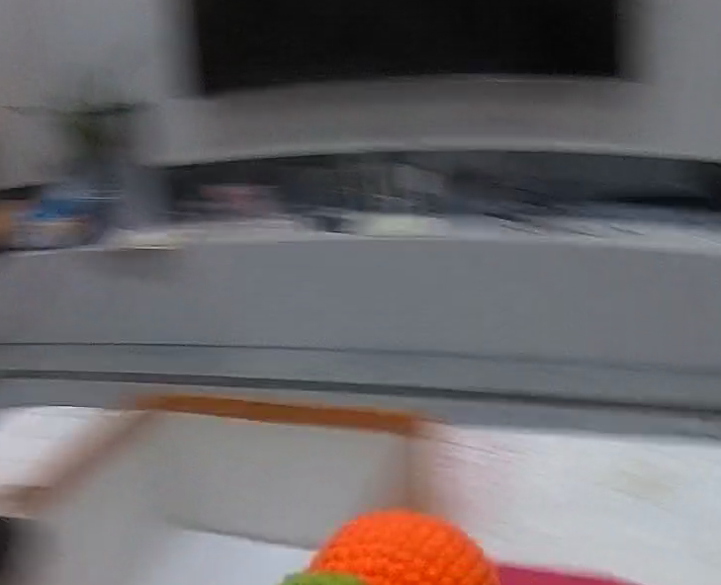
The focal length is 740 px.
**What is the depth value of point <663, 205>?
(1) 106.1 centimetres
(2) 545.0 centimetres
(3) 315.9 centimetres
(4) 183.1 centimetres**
(4) 183.1 centimetres

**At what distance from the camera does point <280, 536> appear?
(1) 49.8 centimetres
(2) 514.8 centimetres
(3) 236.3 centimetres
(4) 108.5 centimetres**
(1) 49.8 centimetres

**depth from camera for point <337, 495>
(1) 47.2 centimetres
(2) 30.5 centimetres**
(1) 47.2 centimetres

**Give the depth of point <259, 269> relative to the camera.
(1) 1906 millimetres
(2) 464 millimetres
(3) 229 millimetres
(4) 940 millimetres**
(1) 1906 millimetres

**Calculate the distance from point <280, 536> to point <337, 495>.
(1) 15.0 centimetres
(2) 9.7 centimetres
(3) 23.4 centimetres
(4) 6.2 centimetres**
(4) 6.2 centimetres

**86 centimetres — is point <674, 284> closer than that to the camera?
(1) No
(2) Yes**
(1) No

